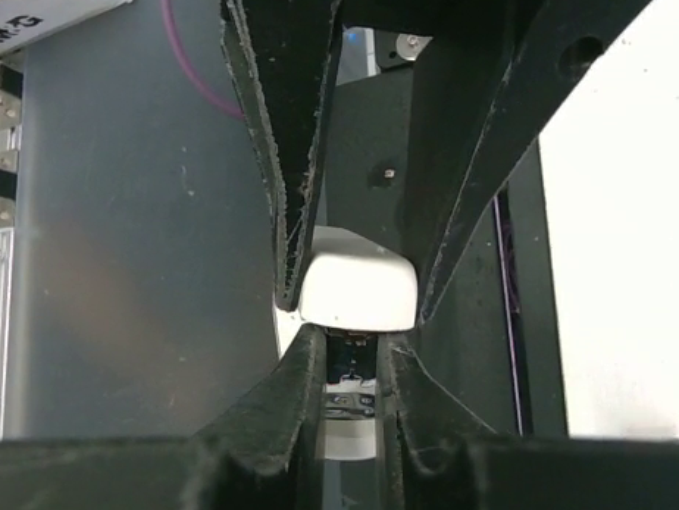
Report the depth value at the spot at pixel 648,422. 34.7 centimetres
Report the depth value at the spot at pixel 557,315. 38.2 centimetres
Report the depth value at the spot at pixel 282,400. 9.3 centimetres
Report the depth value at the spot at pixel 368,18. 15.4 centimetres
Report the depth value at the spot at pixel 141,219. 56.0 centimetres
